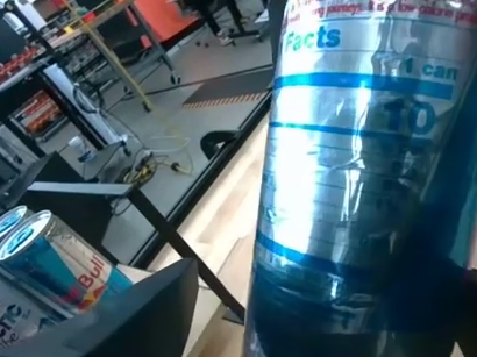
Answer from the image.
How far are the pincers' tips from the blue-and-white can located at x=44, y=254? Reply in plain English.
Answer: That's about 26.5 cm.
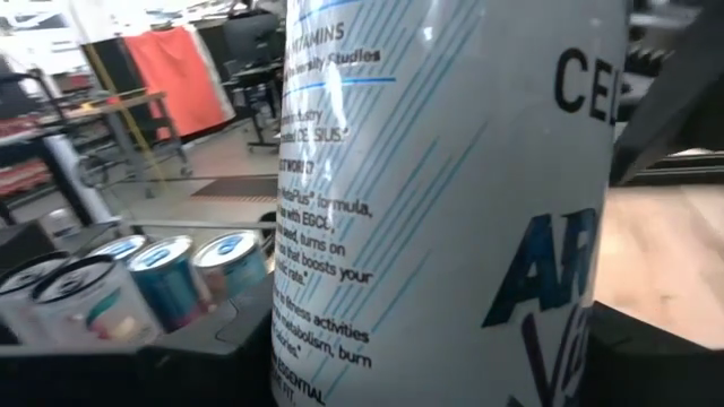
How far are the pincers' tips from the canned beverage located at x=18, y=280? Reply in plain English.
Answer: That's about 32.0 cm.
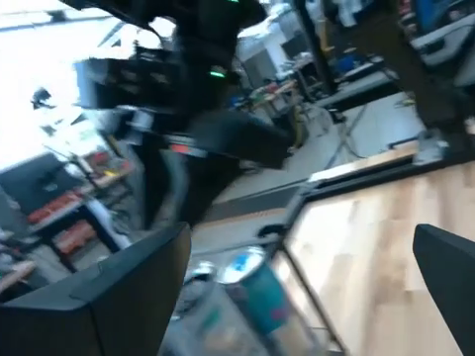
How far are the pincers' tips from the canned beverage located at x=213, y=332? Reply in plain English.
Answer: That's about 19.9 cm.
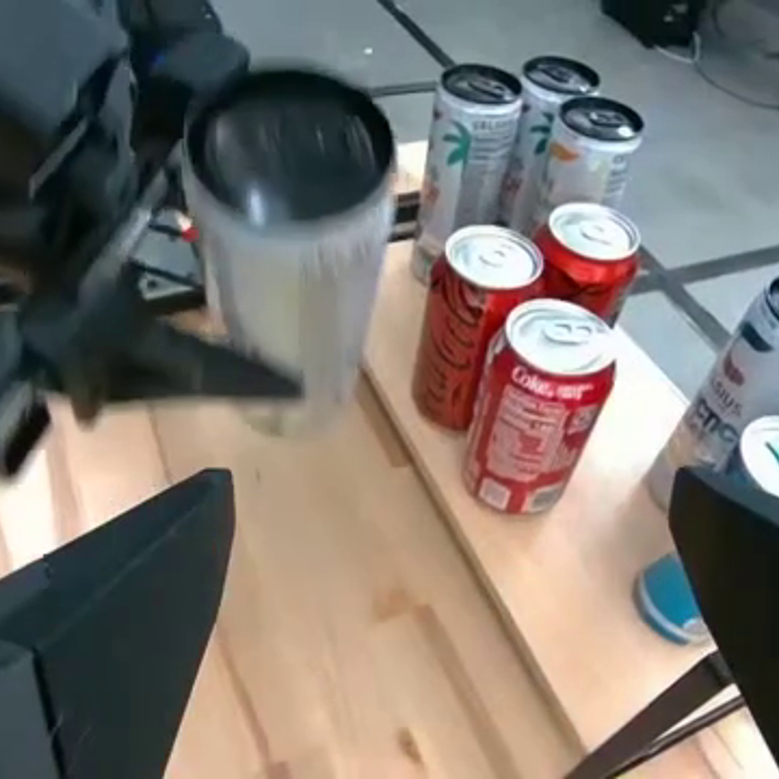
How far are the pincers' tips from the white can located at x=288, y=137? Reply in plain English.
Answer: That's about 11.9 cm.
